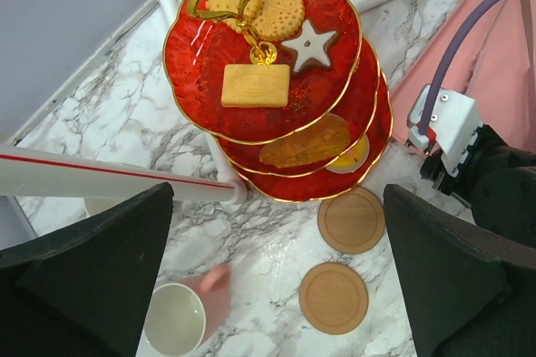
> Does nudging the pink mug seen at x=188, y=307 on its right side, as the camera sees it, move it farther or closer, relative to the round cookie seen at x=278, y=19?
farther
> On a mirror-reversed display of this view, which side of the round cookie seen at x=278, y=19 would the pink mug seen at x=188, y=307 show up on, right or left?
right
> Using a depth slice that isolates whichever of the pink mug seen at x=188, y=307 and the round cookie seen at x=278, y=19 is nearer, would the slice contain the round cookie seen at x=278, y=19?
yes
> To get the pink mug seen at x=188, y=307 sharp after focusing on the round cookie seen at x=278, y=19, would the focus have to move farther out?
yes
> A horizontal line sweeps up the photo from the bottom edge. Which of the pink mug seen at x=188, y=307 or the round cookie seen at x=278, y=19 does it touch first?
the pink mug
